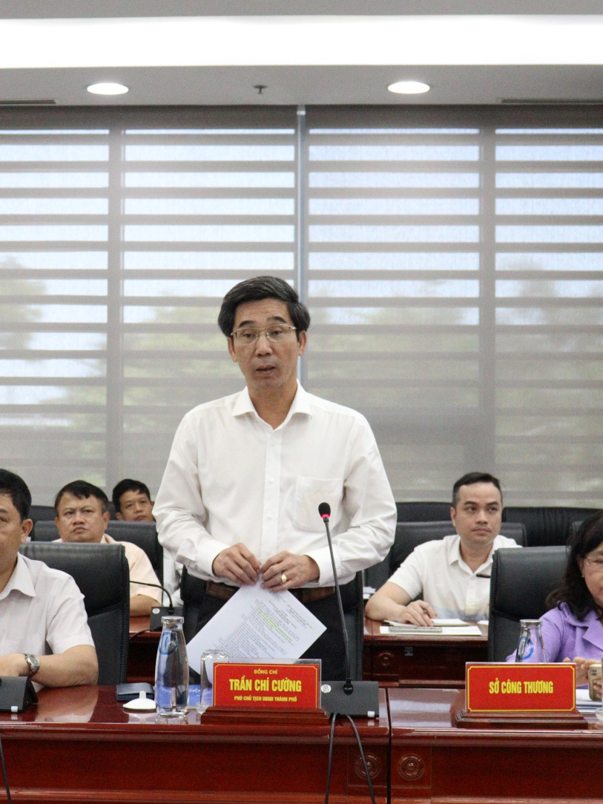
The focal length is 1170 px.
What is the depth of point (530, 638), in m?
2.098
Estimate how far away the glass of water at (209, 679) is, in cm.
197.9
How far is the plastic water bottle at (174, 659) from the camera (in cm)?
193.6
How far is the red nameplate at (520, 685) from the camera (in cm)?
185.4
